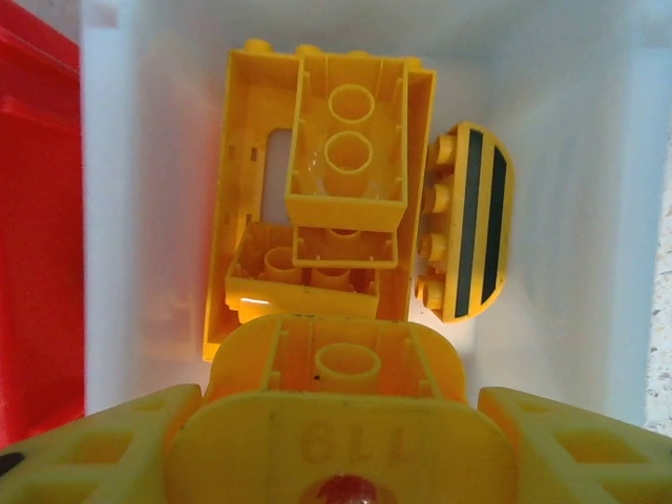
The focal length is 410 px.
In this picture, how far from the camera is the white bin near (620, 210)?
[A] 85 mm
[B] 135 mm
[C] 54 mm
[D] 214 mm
[A] 85 mm
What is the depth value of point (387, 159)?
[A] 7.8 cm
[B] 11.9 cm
[B] 11.9 cm
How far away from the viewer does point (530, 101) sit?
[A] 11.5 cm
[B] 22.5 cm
[A] 11.5 cm
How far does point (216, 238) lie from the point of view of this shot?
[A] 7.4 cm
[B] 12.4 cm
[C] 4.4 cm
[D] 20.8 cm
[B] 12.4 cm
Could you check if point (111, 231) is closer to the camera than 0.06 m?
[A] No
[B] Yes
[A] No
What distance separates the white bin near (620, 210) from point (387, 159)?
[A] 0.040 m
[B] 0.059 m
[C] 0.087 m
[B] 0.059 m
